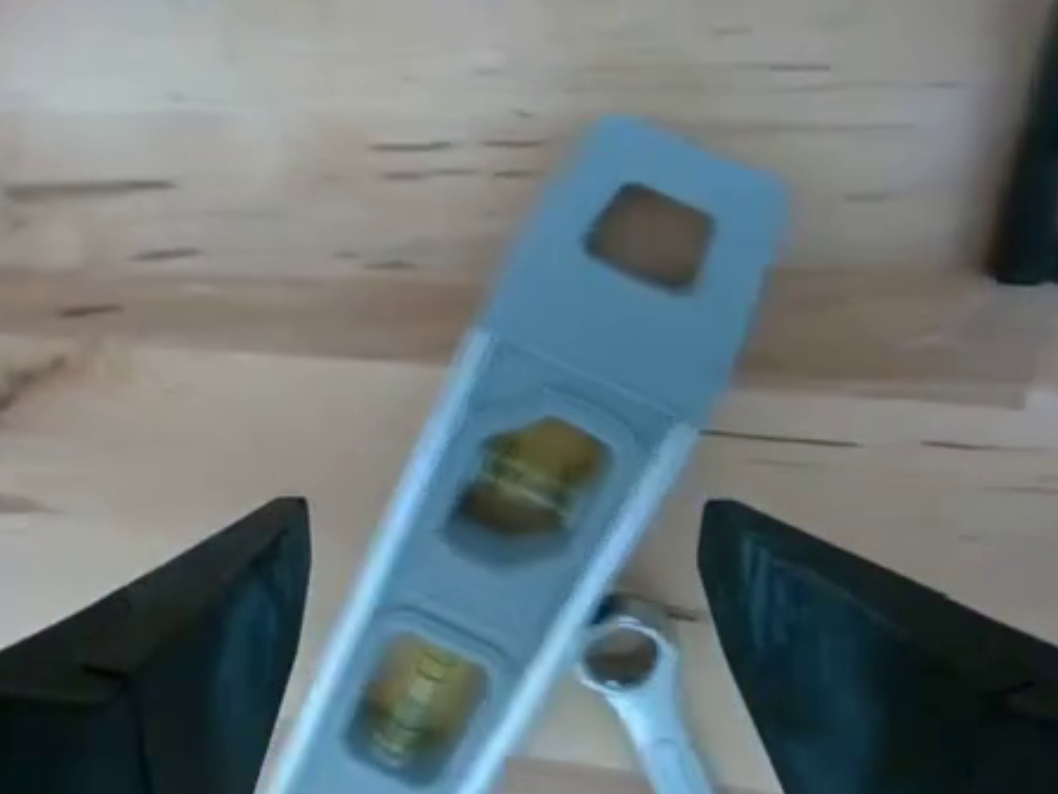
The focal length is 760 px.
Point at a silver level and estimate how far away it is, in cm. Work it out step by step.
Location: (504, 518)
Opposite edges: (418, 443), (629, 550)
Size in pixels = sqrt((629 - 418)**2 + (550 - 443)**2) = 237 px
True size ~ 4.0 cm
Depth = focal length * true size / size in pixels = 760 * 4.0 / 237 = 12.8 cm
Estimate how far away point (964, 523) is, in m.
0.131
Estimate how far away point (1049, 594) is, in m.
0.132
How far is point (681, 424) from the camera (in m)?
0.121
